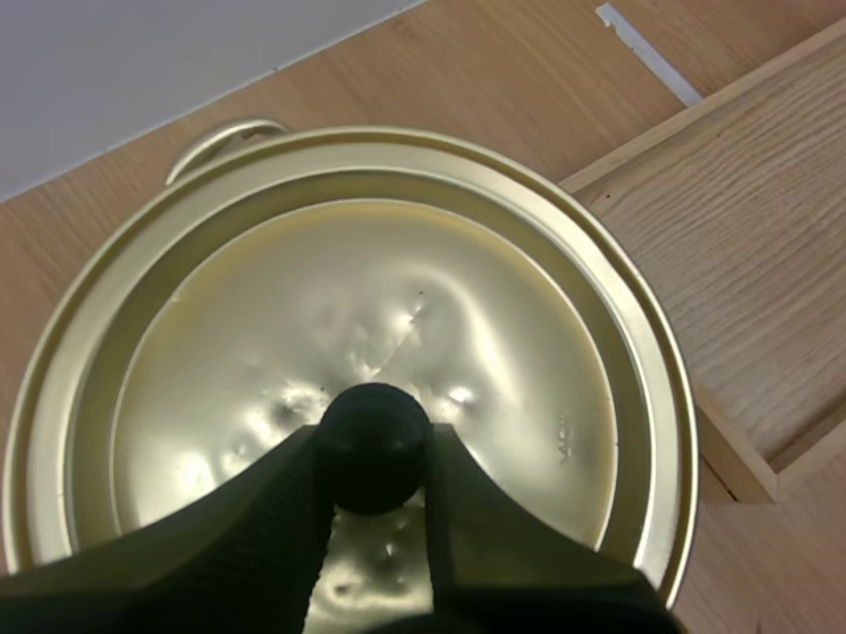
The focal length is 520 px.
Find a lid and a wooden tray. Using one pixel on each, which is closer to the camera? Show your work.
Lid: pixel (319, 263), depth: about 14.7 cm
Wooden tray: pixel (723, 201), depth: about 25.7 cm
Comparison: 14.7 < 25.7
Closer to the camera: lid
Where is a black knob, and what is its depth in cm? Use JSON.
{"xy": [374, 429], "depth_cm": 11.3}
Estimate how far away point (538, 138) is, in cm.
27.4
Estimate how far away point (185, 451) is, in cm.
13.6
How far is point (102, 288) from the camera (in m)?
0.14
